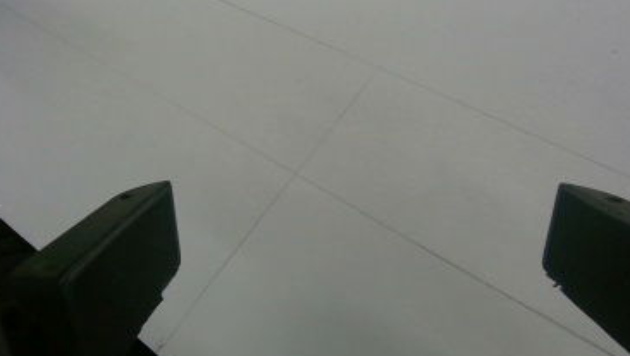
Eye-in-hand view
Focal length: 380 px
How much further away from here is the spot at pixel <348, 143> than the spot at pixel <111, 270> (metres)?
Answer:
0.147 m
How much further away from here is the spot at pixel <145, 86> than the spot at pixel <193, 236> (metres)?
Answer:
0.051 m
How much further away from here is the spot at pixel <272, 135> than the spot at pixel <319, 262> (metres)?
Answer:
0.037 m
